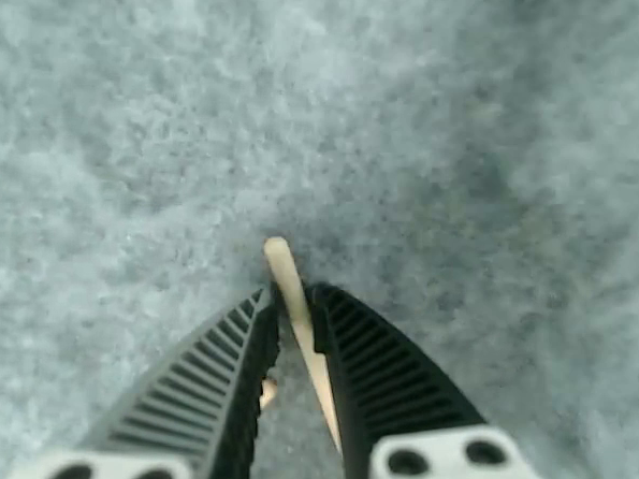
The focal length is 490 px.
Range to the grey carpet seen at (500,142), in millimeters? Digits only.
115
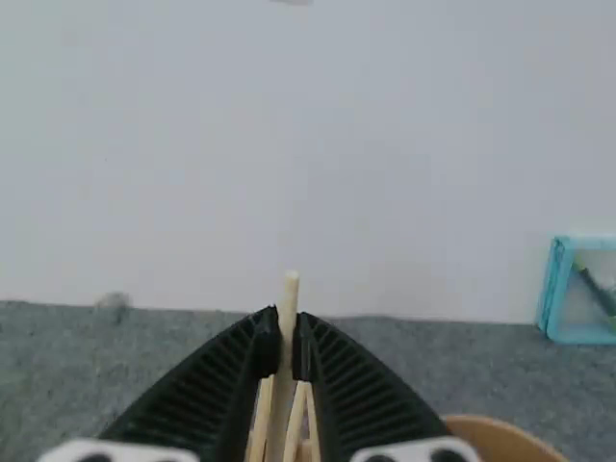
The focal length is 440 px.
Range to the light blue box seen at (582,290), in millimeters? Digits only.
489
